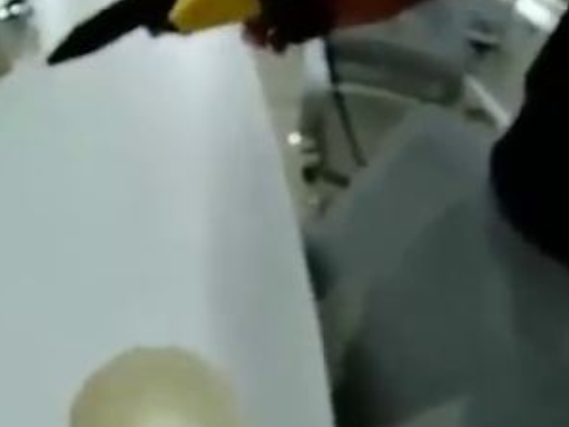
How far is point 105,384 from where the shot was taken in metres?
0.142

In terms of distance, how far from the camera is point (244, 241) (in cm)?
33.8

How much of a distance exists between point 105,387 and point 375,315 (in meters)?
0.199

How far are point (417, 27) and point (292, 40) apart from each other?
1134 mm

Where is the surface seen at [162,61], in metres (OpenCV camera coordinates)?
(-0.170, -0.233, 0.560)

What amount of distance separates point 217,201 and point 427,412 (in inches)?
9.75

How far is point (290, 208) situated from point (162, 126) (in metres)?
0.182

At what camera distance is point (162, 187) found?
0.371 meters

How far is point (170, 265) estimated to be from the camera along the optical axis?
0.310 meters

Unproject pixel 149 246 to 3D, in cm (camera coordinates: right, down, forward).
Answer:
(-11.0, 2.6, 32.0)

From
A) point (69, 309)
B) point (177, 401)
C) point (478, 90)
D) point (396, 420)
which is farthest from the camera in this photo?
point (478, 90)

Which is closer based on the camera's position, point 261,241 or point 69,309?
point 69,309

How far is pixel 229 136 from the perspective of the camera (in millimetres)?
439

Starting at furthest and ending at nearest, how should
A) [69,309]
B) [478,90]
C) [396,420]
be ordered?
[478,90], [69,309], [396,420]

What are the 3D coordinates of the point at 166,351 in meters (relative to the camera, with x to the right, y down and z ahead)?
(-0.048, 0.056, 0.154)

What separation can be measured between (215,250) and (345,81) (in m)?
1.018

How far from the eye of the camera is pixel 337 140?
1.092 metres

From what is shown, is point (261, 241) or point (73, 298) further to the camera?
point (261, 241)

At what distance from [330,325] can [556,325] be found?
17.8 centimetres

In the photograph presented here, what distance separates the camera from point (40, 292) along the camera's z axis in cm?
27.4

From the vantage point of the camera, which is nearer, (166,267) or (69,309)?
(69,309)

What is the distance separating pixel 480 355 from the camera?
0.706 ft

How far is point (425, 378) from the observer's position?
0.240 metres
